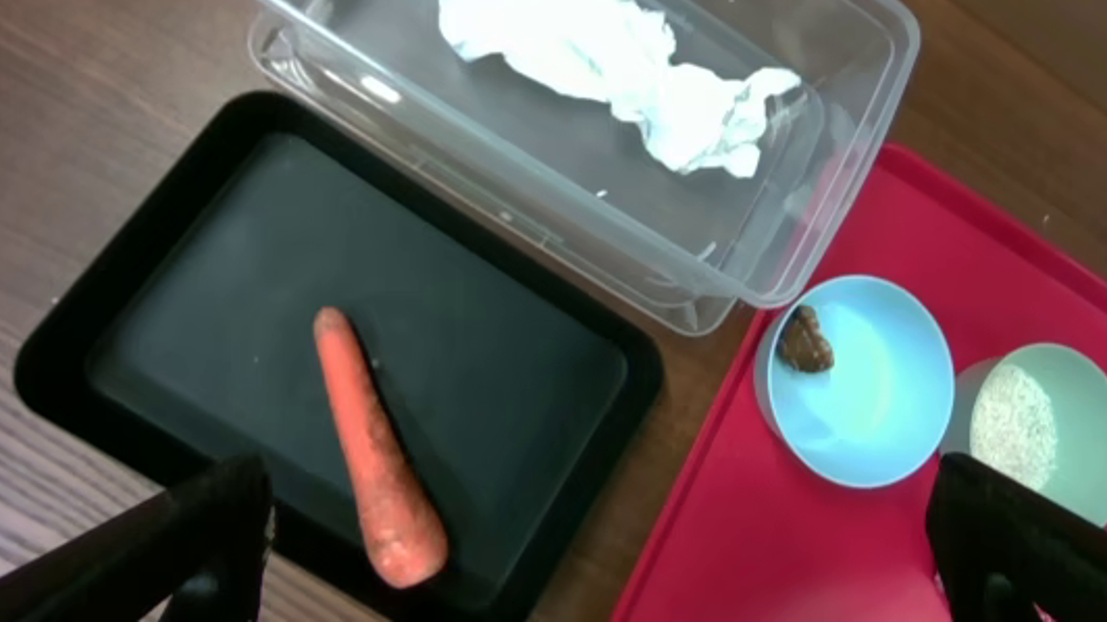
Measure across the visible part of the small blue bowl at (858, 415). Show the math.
Real size ≈ 11.8 cm
Edges: (791, 450), (930, 312)
Size in pixels = √((930 - 791)² + (450 - 312)²) = 196 px
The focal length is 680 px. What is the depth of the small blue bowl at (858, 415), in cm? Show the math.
Depth = focal length · real size / size in pixels = 680 · 11.8 / 196 = 40.9 cm
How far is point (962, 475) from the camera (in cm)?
8.7
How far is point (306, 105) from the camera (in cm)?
38.6
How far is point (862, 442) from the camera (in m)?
0.418
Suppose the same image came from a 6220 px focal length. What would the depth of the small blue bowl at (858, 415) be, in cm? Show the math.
Depth = focal length · real size / size in pixels = 6220 · 11.8 / 196 = 374.5 cm
